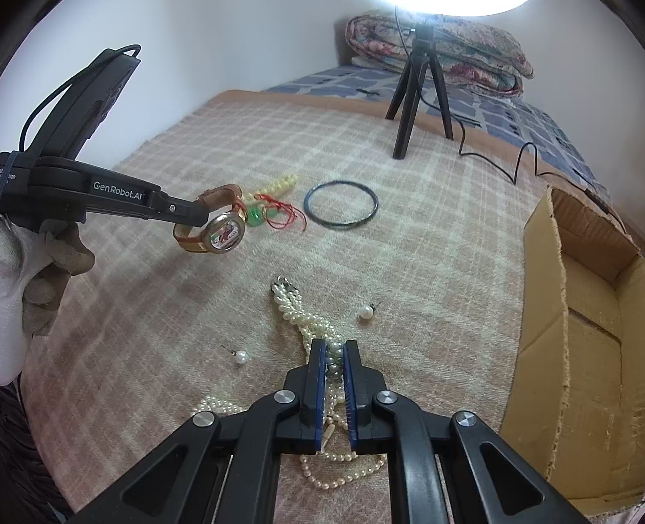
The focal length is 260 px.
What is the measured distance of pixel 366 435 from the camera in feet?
0.193

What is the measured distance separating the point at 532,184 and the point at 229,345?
42.7 cm

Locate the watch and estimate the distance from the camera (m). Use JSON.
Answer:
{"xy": [224, 234], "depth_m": 0.173}

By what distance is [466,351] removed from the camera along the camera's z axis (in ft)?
0.479

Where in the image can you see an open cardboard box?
(597, 322)

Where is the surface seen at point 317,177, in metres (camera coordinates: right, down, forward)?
(-0.006, -0.092, 0.272)

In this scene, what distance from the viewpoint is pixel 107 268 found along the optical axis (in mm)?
209

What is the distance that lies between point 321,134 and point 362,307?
279 mm

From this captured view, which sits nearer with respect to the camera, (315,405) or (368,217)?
(315,405)

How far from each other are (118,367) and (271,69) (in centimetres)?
83.3

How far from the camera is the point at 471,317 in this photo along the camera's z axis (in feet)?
0.530

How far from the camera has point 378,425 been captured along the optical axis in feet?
0.206

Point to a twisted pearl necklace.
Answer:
(300, 318)

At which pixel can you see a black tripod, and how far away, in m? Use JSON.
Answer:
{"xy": [415, 90], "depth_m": 0.266}

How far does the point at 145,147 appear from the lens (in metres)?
0.390

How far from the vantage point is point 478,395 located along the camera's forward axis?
127 millimetres

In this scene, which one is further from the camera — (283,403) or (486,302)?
(486,302)

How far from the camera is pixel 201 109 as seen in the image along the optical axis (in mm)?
487

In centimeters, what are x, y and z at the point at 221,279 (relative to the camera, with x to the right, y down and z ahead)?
(-7.9, 1.3, 19.3)

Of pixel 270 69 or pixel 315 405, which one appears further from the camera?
pixel 270 69

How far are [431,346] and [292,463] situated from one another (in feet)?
0.370
